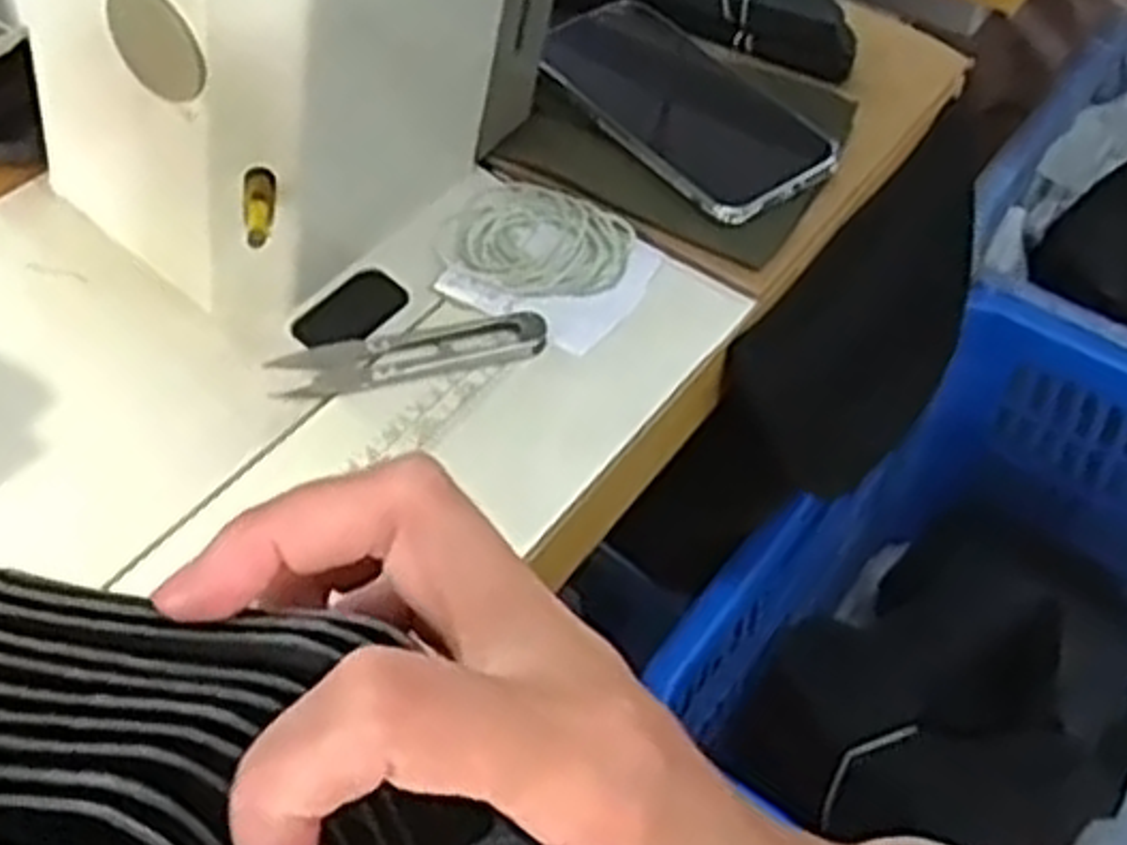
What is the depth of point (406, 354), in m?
0.542
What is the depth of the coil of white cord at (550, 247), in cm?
59.6
